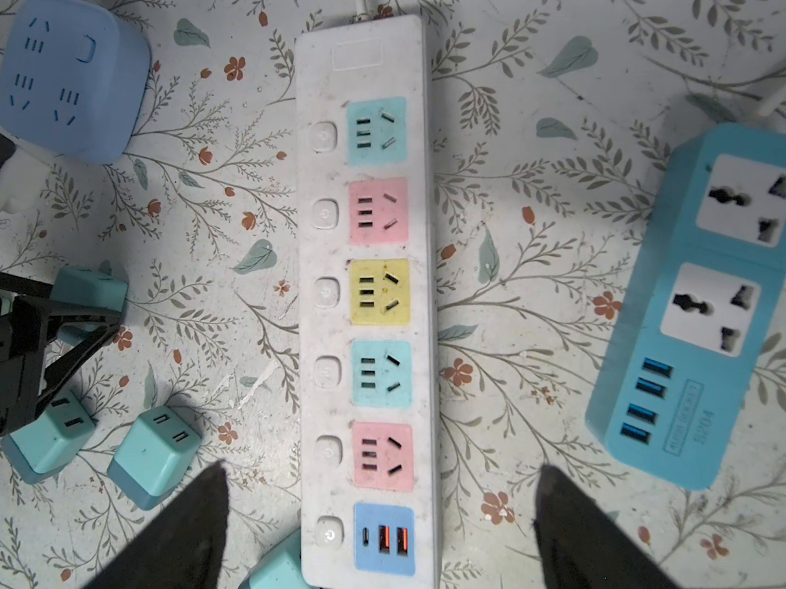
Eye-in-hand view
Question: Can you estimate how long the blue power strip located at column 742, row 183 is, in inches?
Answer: around 6.2 in

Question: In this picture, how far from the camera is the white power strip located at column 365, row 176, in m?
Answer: around 0.218 m

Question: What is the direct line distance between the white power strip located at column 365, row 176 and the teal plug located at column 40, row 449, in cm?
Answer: around 28.7 cm

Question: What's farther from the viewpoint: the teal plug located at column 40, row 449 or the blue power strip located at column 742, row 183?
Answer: the teal plug

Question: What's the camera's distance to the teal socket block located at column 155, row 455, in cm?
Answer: around 24.8 cm

